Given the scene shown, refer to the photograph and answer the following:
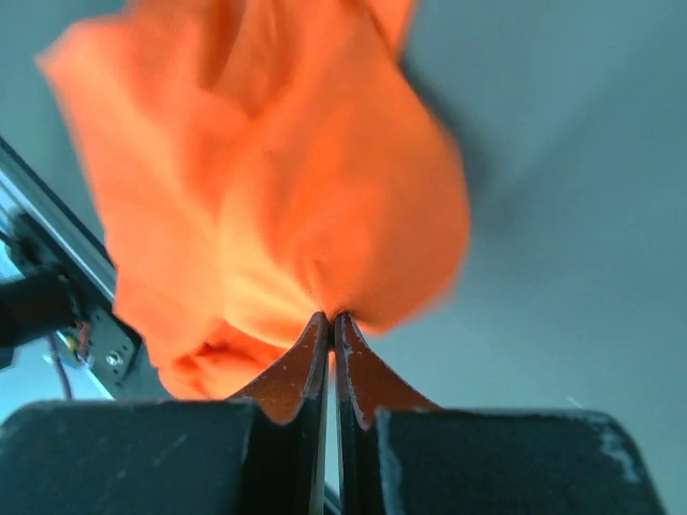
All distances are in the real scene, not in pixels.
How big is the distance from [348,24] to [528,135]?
9.5 centimetres

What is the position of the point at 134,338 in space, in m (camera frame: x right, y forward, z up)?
(-0.193, 0.386, -0.071)

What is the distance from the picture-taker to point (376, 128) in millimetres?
188

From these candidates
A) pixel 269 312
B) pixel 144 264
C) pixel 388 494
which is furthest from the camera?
pixel 144 264

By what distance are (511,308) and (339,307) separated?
4.42 inches

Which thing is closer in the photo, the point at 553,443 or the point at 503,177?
the point at 553,443

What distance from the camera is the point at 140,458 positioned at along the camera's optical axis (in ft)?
0.101

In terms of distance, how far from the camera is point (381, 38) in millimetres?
196

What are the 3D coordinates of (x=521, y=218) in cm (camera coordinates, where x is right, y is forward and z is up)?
(8.4, 19.8, 2.0)

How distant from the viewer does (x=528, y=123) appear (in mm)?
185

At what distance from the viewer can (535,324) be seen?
21.0cm

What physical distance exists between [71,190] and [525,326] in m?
0.385

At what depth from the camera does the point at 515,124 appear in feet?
0.614

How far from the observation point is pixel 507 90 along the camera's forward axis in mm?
184

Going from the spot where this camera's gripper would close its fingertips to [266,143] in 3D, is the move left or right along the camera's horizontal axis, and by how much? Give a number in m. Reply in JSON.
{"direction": "left", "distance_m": 0.031}

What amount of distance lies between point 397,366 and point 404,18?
0.620ft

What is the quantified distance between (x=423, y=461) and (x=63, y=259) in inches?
18.41

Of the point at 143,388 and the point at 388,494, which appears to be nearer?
the point at 388,494

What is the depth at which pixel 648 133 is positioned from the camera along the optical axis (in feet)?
0.542

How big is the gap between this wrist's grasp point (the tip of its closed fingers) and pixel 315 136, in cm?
8.7

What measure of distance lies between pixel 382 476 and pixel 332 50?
0.635 ft

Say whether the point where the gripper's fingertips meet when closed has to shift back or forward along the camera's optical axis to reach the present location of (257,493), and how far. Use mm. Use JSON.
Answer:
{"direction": "back", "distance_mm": 116}

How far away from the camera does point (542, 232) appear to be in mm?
195

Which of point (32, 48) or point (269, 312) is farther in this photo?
point (32, 48)

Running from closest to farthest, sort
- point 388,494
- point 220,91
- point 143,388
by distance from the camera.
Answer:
point 388,494, point 220,91, point 143,388

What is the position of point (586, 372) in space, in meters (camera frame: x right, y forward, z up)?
(0.120, 0.205, -0.055)

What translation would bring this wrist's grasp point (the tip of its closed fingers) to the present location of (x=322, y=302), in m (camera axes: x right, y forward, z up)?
(-0.003, -0.005, 0.006)
